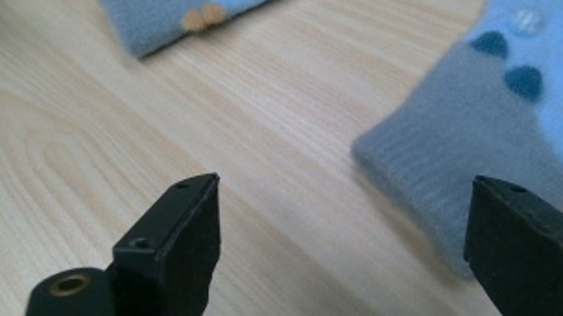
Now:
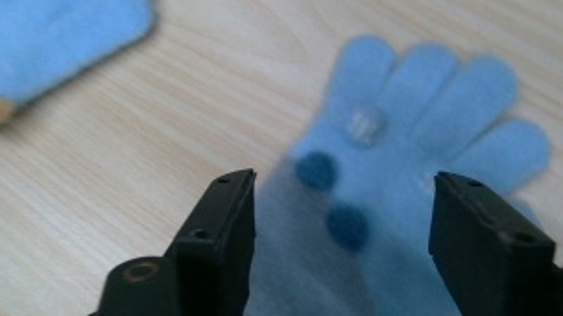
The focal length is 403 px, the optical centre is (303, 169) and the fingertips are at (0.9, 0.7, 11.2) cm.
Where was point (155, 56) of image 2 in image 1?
out of view
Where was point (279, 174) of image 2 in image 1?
[454, 51]
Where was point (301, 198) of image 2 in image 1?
[478, 64]
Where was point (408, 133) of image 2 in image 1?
out of view
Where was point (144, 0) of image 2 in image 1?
out of view
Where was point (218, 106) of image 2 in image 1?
[388, 23]
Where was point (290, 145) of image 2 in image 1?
[458, 38]
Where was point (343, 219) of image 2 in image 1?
[519, 76]
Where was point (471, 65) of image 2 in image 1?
out of view
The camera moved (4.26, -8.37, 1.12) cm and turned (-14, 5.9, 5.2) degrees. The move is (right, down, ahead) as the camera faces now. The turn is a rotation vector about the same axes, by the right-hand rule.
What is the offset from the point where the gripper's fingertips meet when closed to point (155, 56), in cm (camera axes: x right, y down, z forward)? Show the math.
Same point in image 1: out of view, so can't triangulate
Depth by eye ≈ 15.1 cm
Right of the camera = (x − centre x) × depth ÷ focal length = (155 − 303) × 15.1 ÷ 403 = -5.5 cm
Down from the camera = (y − centre y) × depth ÷ focal length = (56 − 169) × 15.1 ÷ 403 = -4.2 cm
From the fingertips = (right, down, depth) − fingertips = (-5.5, -4.2, 15.1) − (0.9, 0.7, 11.2) = (-6.4, -4.9, 3.9) cm
Is that point where the fingertips would close? no
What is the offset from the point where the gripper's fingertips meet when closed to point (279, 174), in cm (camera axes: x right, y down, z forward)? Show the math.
Same point in image 1: (454, 51)
Lens distortion: small
Without the rotation = (454, 51) rotated by (14, -5.9, -5.2) degrees = (406, -73)
Parallax in y = -73 − 174 = -247 px
Pixels from centre = -73 − 169 = -242 px
Depth = (focal length × move down − pixels from centre × move ahead) ÷ parallax = (403 × (-8.37) − (-242) × 1.12) ÷ (-247) = (-3373.11 − (-271.04)) ÷ (-247) = -3102.07 ÷ (-247) = 12.6 cm
Right of the camera = (x − centre x) × depth ÷ focal length = (279 − 303) × 12.6 ÷ 403 = -0.8 cm
Down from the camera = (y − centre y) × depth ÷ focal length = (174 − 169) × 12.6 ÷ 403 = 0.2 cm
From the fingertips = (right, down, depth) − fingertips = (-0.8, 0.2, 12.6) − (0.9, 0.7, 11.2) = (-1.7, -0.5, 1.4) cm
Is that point where the fingertips would close? maybe
